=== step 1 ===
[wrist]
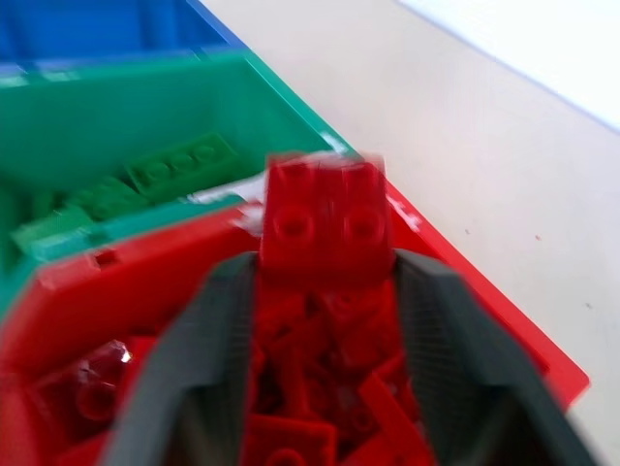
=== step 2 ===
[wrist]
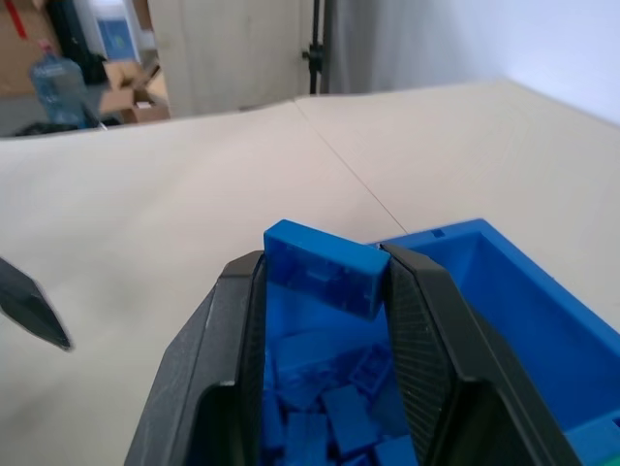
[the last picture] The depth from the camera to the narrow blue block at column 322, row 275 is 95 mm.
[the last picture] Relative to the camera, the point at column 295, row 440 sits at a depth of 175 mm.
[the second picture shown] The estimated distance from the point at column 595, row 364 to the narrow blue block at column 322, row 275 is 141 mm.
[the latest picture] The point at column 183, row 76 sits 864 mm from the camera.
